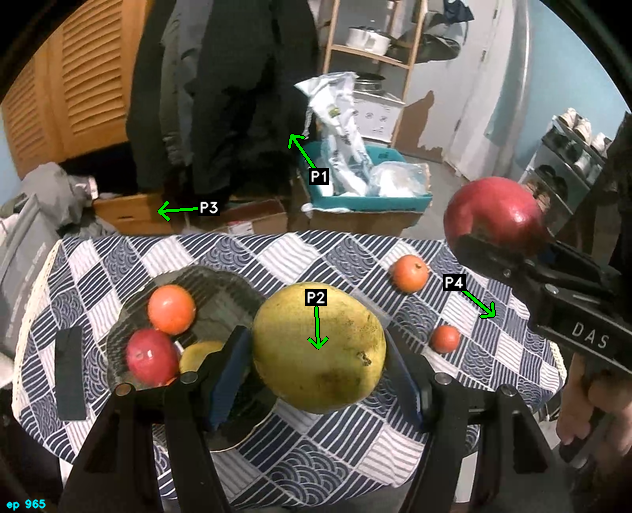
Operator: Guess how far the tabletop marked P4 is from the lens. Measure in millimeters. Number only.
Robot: 392
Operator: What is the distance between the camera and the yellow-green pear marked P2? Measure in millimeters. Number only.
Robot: 93
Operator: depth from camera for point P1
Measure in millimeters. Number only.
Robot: 557
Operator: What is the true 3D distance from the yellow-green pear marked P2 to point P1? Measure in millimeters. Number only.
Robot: 594
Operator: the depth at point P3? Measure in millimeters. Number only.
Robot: 692
